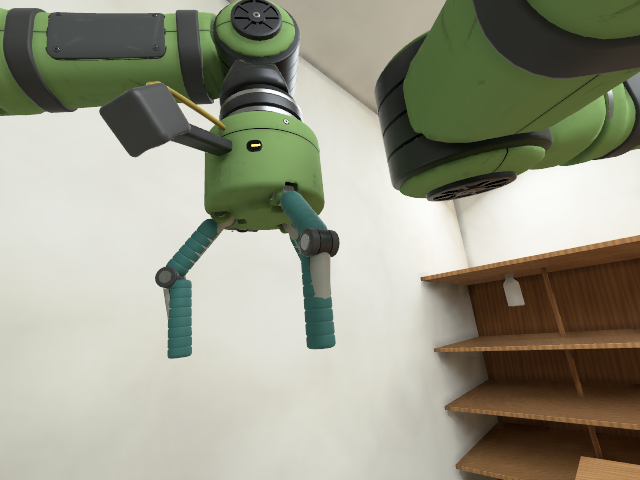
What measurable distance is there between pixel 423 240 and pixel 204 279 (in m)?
1.409

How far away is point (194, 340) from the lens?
74.0 centimetres

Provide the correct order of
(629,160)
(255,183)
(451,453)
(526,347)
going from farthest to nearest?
1. (629,160)
2. (451,453)
3. (526,347)
4. (255,183)

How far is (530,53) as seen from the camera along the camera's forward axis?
0.092 metres

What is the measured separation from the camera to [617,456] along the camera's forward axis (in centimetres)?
137.8

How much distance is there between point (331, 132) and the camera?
1.426 meters

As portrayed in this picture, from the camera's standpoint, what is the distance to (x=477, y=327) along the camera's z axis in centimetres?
211.8

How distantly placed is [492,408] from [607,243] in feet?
2.797

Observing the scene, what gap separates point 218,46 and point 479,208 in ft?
8.090

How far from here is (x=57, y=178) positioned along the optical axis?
628 mm

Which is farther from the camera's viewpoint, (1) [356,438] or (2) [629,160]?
(2) [629,160]

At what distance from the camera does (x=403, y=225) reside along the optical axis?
171.4cm

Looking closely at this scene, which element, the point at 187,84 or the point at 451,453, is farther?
the point at 451,453

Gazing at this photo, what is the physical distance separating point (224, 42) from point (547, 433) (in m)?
2.330

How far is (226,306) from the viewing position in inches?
32.39

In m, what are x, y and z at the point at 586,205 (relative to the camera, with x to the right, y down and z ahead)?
(1.644, -0.213, 1.897)

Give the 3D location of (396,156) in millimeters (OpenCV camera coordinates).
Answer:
(46, -50, 183)

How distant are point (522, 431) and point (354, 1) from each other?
2340 millimetres

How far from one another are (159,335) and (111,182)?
1.192 feet

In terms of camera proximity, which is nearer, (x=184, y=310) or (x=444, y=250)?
(x=184, y=310)

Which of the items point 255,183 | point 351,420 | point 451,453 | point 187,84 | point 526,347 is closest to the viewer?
point 255,183

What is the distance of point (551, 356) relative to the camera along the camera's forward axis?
71.70 inches

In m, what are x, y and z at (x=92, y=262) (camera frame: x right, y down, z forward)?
(-0.469, 0.046, 0.634)
